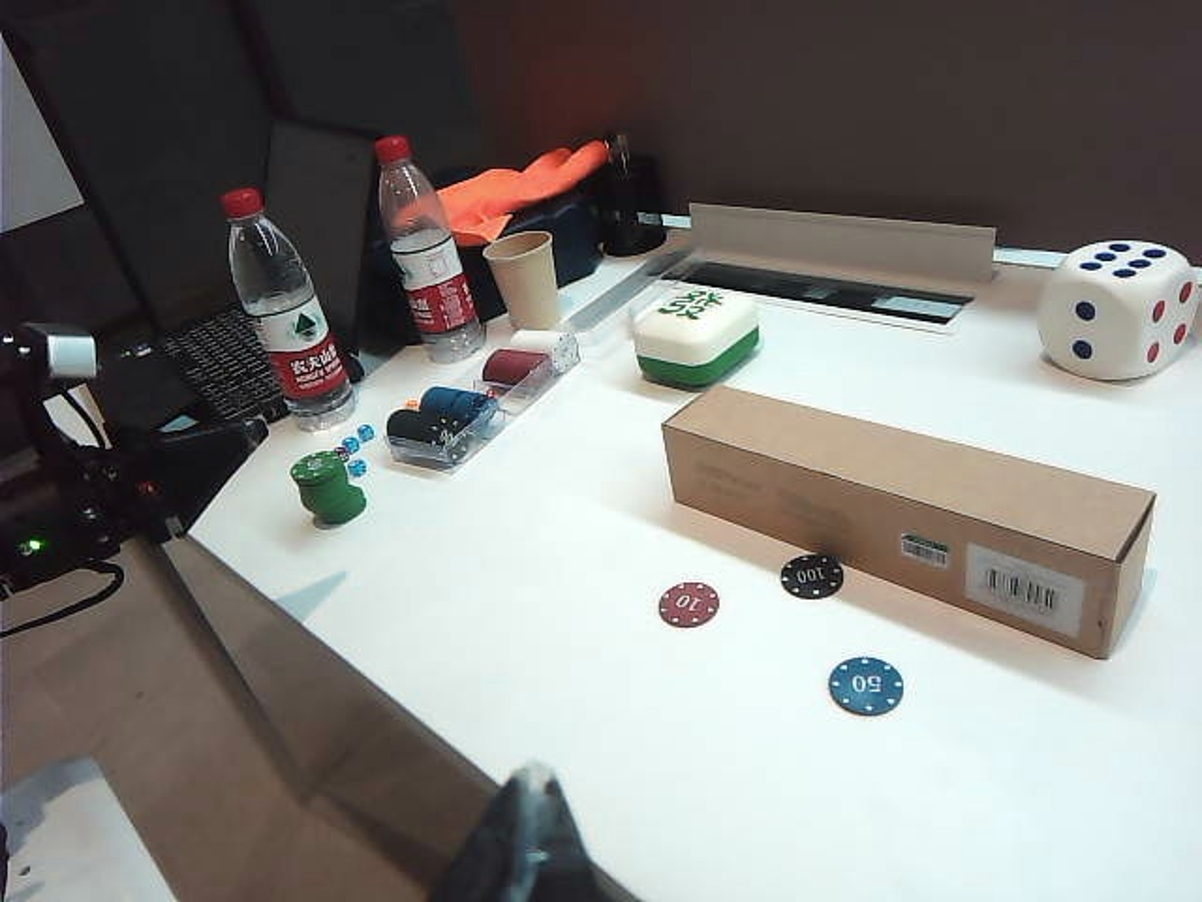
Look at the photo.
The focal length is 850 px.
Question: Looking at the gripper camera image, is the rectangular box at (906, 512) narrower than 200 mm? Answer yes or no.
Answer: yes

Question: Which way should someone move the rectangular box at (906, 512) so it appears centred left-to-right in the photo, with the camera unchanged?
Answer: left

Question: What is the camera-frame offset (left/right, up/down, forward/back) of the chip at (812, 574) relative to the rectangular box at (906, 512)? A rough figure will do.
Answer: left by 41 mm; down by 43 mm; forward by 52 mm

